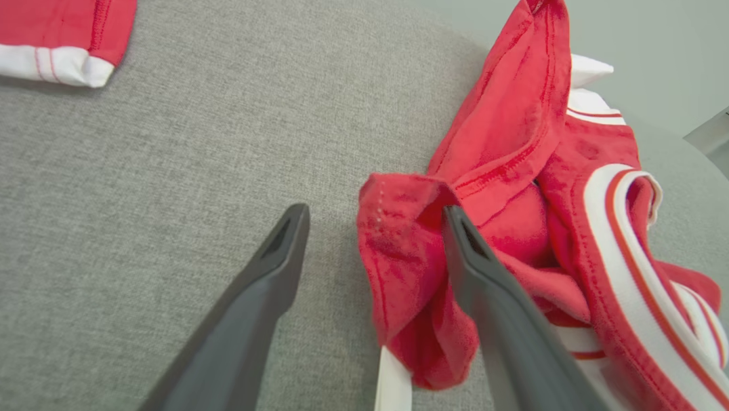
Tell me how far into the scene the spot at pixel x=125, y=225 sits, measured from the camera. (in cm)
11.8 centimeters.
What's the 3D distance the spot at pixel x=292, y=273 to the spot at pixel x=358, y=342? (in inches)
2.3 inches.
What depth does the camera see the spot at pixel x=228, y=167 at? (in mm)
143 millimeters.
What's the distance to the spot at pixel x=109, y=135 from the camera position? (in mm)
131 millimeters.
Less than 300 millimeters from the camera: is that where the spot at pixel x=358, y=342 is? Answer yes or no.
Yes.
